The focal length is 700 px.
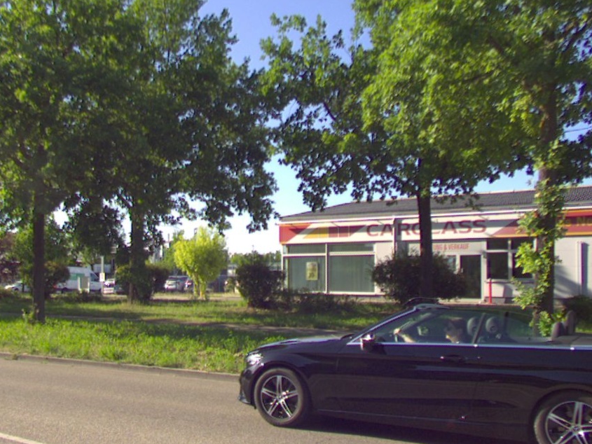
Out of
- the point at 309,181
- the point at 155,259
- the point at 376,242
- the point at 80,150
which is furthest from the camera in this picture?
the point at 376,242

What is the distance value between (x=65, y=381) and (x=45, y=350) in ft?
10.6

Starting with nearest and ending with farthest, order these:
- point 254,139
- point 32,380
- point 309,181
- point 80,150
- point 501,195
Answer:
point 32,380
point 80,150
point 309,181
point 254,139
point 501,195

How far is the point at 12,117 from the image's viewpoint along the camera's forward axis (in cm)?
1536

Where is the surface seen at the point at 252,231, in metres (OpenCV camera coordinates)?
(-1.80, 0.38, 28.24)

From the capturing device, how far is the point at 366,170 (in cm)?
1940

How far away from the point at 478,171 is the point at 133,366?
373 inches

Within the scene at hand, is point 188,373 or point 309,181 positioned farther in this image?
point 309,181

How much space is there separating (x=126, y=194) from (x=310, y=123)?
273 inches

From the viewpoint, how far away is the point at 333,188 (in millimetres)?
21217

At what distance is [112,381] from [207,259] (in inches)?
1092

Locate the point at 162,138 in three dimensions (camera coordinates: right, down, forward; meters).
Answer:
(-3.26, -1.99, 16.89)

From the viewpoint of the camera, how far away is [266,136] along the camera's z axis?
31.0m

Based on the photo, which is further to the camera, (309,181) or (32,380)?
(309,181)

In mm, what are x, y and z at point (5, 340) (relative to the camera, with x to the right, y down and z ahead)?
(-6863, 2719, 15626)

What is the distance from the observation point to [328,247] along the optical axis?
116 ft

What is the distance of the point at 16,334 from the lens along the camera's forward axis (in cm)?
1677

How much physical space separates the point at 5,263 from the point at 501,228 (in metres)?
42.6

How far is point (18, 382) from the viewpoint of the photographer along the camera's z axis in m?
10.8

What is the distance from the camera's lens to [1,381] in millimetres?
10770

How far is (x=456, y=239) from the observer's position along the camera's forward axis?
32380 mm

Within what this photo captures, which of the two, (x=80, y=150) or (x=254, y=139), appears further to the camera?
(x=254, y=139)

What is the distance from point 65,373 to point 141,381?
1772mm
